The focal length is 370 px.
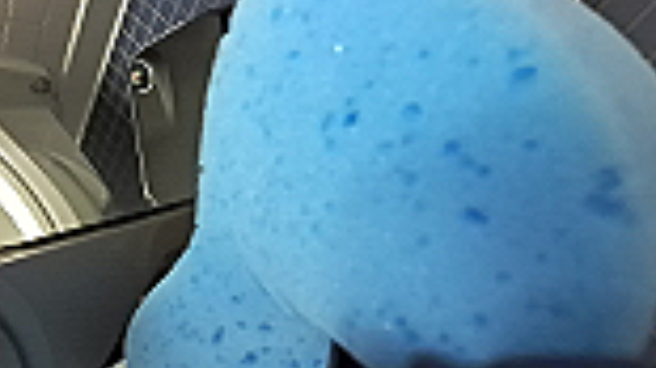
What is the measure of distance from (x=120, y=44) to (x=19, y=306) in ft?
3.508

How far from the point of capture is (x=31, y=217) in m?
0.607

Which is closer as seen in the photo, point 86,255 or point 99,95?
point 86,255

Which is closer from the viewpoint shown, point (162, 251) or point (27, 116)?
point (162, 251)

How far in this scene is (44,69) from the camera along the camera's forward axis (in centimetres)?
90.9

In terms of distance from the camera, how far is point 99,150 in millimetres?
1089

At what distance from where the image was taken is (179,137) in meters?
0.604

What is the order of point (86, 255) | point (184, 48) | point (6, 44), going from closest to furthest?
point (86, 255) → point (184, 48) → point (6, 44)

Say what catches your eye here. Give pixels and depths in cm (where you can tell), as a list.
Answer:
- toilet [6, 184]: 62.0 cm
- bright blue sponge [416, 184]

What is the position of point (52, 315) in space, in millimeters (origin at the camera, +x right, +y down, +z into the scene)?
(-121, 58, 155)

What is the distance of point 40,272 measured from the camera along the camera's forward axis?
157 millimetres

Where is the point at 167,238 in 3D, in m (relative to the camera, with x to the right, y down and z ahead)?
(-0.098, 0.034, 0.221)

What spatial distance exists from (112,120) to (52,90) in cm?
15.8

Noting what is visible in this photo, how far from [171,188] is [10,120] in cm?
53.9

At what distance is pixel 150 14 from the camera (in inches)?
37.02

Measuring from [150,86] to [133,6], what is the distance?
1.681 ft

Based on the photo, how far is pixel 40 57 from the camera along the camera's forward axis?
89.7 centimetres

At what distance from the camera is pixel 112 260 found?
18.7 cm
